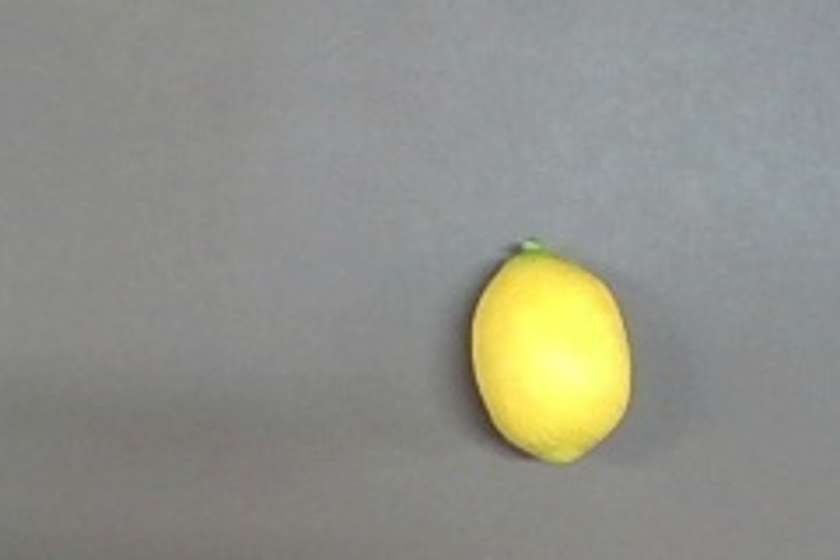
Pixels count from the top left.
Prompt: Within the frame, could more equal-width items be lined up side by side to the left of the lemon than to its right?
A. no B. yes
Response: B

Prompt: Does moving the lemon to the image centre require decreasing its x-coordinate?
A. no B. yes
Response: B

